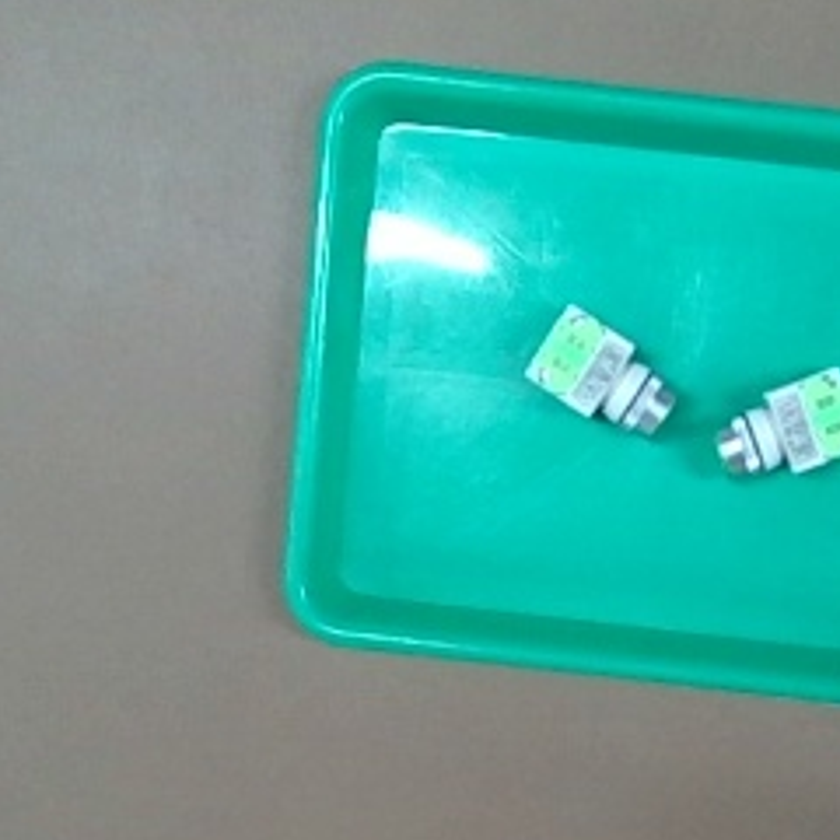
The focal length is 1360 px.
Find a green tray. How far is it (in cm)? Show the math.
Position in the image: (768, 243)
Edge pixels: (661, 680), (723, 99)
Size in pixels = √((723 − 661)² + (680 − 99)²) = 584 px
True size ≈ 25.2 cm
Distance = focal length × true size / size in pixels = 1360 × 25.2 / 584 = 58.7 cm
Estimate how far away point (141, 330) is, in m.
0.62
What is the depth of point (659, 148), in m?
0.60
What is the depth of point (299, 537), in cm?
61.0
